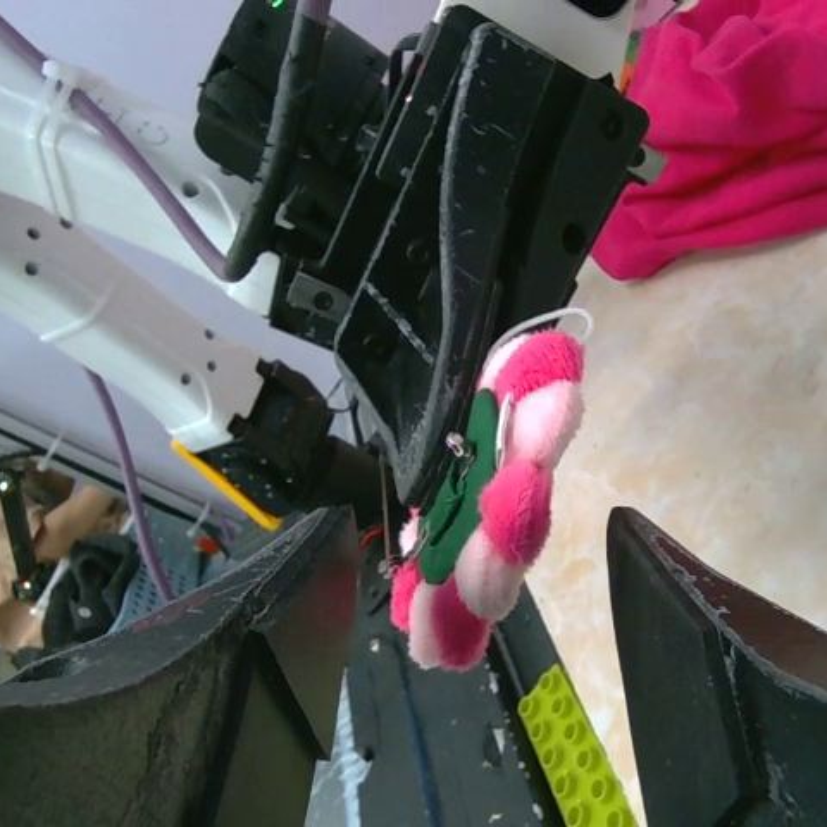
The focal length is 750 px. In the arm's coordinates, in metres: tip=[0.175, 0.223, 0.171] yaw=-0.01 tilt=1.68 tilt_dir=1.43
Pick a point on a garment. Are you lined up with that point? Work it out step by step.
Garment: at (822, 102)
Spot straight below the gripper: (477, 521)
Offset right in the picture ≈ 0.106 m
Offset up in the picture ≈ 0.234 m
Picture right, in the arm's axes = (cos(yaw), sin(yaw)) = (cos(-0.01), sin(-0.01)) = (1.000, -0.010)
Picture up, in the arm's axes = (-sin(yaw), cos(yaw)) = (0.010, 1.000)
Move = offset right · picture right + offset up · picture up = 0.106 · (1.000, -0.010) + 0.234 · (0.010, 1.000) = (0.108, 0.233) m
Target = tip + move = (0.175, 0.223) + (0.108, 0.233) = (0.283, 0.456) m
Length of the move = √(0.108² + 0.233²) = 0.257 m
Lined up (within 0.02 m)? 0.257 ≥ 0.02, so no
